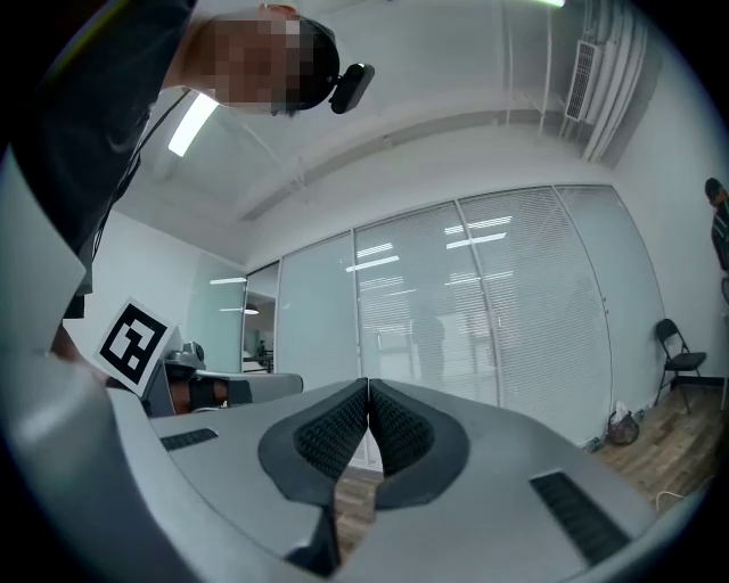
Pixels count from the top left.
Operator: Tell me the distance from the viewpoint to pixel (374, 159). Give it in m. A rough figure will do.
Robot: Its depth is about 1.9 metres.
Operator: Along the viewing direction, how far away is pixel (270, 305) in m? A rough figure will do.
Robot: Its depth is about 2.0 metres.
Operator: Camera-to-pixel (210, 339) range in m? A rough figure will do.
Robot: 1.7 metres, roughly.
